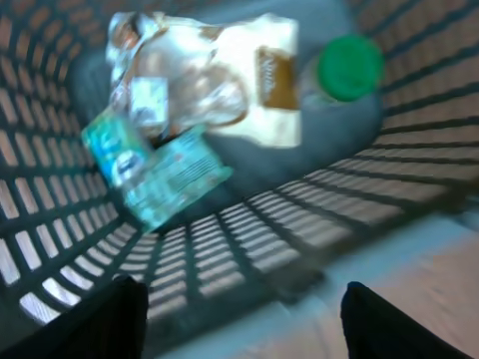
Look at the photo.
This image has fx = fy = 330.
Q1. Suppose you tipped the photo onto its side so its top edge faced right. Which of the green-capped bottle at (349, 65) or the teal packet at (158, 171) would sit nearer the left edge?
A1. the teal packet

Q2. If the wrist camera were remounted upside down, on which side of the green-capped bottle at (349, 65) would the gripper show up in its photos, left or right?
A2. right

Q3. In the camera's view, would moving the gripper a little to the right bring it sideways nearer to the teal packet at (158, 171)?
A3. no

